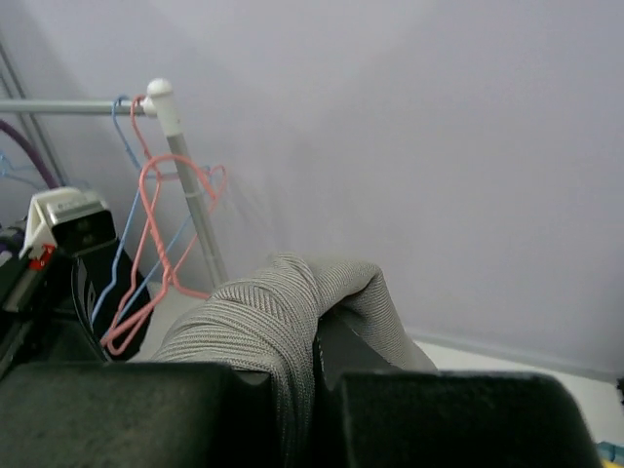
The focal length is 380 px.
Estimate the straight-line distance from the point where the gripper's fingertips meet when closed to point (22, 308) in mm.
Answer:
178

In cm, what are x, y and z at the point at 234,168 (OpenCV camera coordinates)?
(-14.5, -12.9, 71.5)

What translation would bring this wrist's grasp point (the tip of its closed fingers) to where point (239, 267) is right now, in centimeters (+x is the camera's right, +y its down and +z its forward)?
(-15.7, 4.7, 69.8)

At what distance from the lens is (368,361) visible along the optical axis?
7.7 cm

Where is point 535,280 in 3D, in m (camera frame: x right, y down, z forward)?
(0.363, 0.070, 0.614)

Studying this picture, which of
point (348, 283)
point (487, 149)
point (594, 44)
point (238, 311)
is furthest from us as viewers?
point (487, 149)

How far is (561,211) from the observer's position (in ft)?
1.794

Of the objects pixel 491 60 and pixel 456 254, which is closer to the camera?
pixel 491 60

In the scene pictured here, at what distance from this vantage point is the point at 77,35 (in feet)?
2.261

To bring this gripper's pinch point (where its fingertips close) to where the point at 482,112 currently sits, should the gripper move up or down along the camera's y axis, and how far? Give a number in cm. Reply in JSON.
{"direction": "up", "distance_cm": 19.0}

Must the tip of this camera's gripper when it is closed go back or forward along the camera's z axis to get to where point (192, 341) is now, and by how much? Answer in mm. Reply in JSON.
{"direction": "back", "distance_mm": 69}

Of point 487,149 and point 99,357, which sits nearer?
point 99,357

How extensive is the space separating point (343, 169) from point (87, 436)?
0.623m

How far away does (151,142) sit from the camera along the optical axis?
0.738m

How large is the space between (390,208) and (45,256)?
0.505 meters

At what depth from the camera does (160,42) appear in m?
0.637

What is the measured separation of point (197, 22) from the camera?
1.953 ft

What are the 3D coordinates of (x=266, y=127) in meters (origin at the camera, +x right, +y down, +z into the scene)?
(-0.077, -0.187, 0.648)

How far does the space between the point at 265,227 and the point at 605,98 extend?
0.562m

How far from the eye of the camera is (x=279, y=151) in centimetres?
66.3

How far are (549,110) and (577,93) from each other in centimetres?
3.4

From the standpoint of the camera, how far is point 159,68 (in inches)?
26.15

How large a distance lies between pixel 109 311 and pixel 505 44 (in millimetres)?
781

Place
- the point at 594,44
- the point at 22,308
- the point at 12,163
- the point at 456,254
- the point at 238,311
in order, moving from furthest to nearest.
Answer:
1. the point at 12,163
2. the point at 456,254
3. the point at 594,44
4. the point at 22,308
5. the point at 238,311

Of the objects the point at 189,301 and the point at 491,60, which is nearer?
the point at 491,60

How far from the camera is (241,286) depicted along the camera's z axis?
0.093 meters

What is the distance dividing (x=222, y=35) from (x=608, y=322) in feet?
2.503
